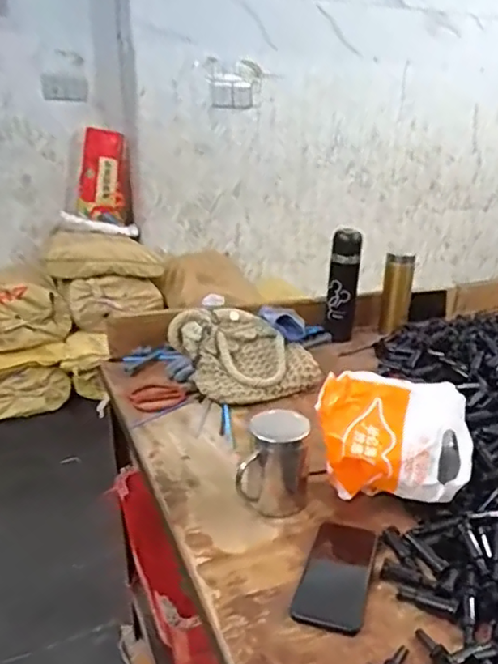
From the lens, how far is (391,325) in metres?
1.287

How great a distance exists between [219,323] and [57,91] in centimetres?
169.5

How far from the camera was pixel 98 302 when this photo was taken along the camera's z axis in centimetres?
233.0

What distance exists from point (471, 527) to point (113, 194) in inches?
84.20

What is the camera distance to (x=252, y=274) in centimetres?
278.3

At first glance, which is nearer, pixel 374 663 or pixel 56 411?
pixel 374 663

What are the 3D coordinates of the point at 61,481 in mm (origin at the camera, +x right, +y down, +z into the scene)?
(-628, 505, 1980)

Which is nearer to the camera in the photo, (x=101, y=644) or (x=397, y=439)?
(x=397, y=439)

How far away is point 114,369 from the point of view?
1.112 metres

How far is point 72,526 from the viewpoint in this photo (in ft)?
6.426

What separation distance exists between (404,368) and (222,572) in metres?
0.603

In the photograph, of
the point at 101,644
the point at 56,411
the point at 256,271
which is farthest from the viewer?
the point at 256,271

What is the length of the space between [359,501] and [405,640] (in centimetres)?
22.5

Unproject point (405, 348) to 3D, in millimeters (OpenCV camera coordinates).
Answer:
(316, 35, 1175)

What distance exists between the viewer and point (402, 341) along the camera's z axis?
1.197 meters

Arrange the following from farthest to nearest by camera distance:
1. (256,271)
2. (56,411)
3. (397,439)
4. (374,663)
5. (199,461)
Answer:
(256,271), (56,411), (199,461), (397,439), (374,663)

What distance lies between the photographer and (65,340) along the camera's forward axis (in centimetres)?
237.5

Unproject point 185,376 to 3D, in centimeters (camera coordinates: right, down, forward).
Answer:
(-11.6, 8.3, 108.6)

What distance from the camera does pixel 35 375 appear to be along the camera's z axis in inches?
89.66

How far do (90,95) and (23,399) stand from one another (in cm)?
126.4

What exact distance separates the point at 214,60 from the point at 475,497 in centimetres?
215.9

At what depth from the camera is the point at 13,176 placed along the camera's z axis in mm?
2687

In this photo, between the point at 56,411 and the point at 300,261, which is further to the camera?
the point at 300,261
